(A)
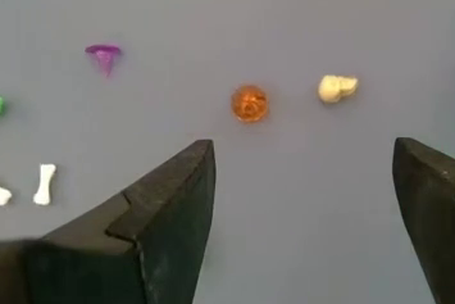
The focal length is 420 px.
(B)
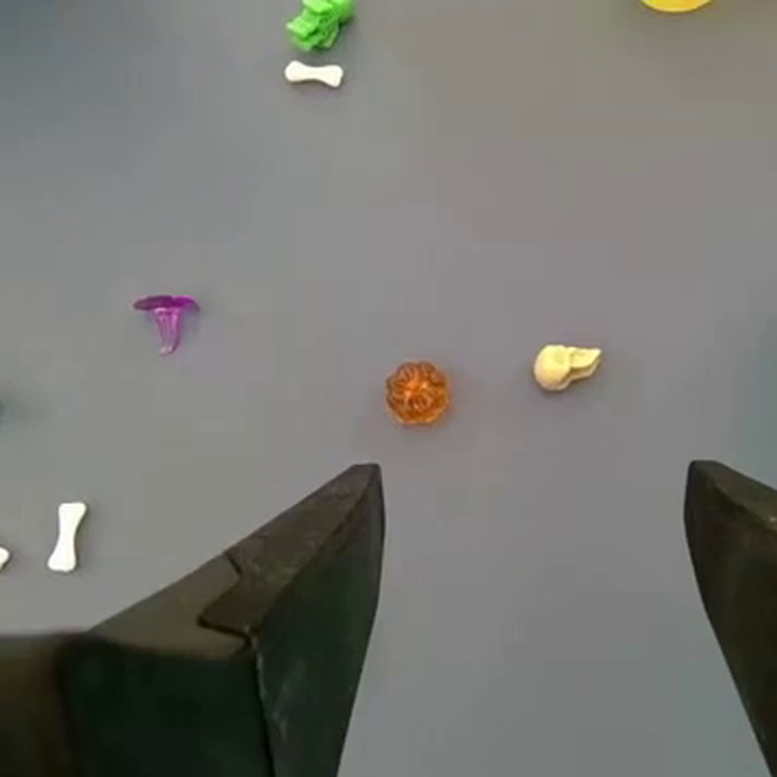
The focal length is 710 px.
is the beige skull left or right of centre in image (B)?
right
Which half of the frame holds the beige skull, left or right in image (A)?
right
